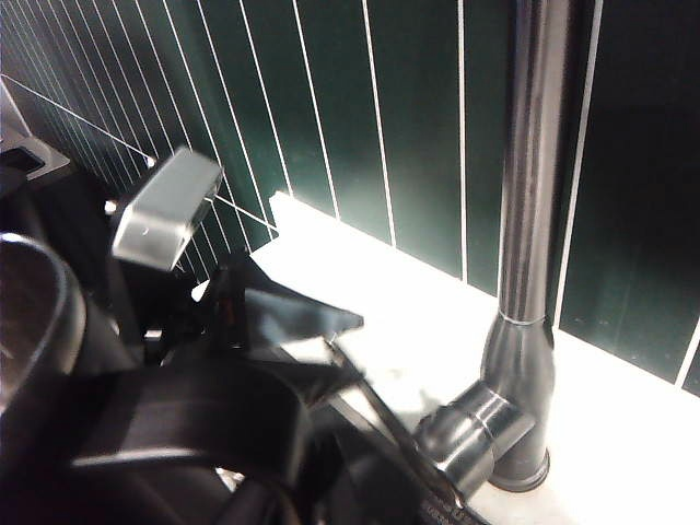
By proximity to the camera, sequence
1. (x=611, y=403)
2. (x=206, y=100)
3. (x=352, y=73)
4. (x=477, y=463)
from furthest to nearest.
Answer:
(x=206, y=100) → (x=352, y=73) → (x=611, y=403) → (x=477, y=463)

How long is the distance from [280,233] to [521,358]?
385 mm

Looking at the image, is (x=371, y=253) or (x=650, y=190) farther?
(x=371, y=253)

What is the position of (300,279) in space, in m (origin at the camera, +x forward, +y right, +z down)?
(0.523, -0.059, 0.020)

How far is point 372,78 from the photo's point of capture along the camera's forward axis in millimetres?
355

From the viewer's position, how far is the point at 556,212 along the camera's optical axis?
207mm

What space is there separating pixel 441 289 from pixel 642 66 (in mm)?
227

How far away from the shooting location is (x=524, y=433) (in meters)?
0.279

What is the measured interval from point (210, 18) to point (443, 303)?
0.347 meters

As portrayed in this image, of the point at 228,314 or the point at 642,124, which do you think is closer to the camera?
the point at 642,124

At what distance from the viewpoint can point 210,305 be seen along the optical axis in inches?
10.95

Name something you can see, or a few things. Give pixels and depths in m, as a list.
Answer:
- faucet pipe [529,218]: 0.202 m
- lever [469,433]: 0.259 m

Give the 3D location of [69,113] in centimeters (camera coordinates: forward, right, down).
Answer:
(107.0, -61.4, -31.6)

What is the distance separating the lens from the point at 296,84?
1.407ft

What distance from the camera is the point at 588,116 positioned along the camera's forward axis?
252mm

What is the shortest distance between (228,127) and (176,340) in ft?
1.270

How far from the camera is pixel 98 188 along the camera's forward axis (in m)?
1.175

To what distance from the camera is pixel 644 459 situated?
32.2cm
